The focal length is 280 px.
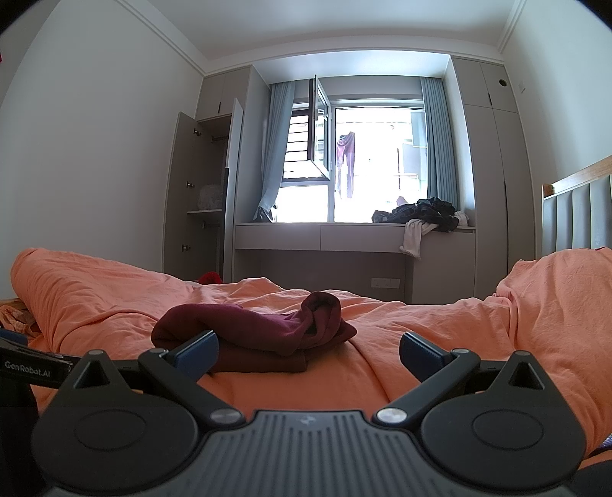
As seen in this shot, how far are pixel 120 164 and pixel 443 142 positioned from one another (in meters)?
2.624

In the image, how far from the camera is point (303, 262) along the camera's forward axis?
8.385ft

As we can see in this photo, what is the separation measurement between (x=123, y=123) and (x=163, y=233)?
935 millimetres

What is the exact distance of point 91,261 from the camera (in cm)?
75.1

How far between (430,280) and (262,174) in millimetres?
1755

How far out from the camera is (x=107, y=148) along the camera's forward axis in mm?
1411

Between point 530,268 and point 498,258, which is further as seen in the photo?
point 498,258

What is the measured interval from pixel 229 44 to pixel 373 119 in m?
1.703

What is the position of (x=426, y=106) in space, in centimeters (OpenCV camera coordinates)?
(110.8, -150.1, 220.5)

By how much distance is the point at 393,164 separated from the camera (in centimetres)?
270.3

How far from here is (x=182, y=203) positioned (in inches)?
87.70

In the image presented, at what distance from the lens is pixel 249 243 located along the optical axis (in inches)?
84.56

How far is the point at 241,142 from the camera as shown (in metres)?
2.147

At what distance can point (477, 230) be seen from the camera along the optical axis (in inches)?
67.76

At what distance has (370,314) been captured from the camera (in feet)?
2.154

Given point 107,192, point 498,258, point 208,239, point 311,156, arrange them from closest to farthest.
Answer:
point 107,192, point 498,258, point 311,156, point 208,239

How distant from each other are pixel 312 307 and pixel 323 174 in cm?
230.1

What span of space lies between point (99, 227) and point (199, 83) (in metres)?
1.728

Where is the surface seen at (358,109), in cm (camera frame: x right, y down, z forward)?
(52.6, -167.3, 267.6)

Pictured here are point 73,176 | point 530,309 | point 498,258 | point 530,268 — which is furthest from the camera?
point 498,258

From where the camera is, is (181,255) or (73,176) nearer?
(73,176)

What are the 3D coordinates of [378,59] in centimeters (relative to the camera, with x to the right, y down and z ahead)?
(63.0, -186.8, 200.1)

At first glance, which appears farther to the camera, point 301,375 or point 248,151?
point 248,151
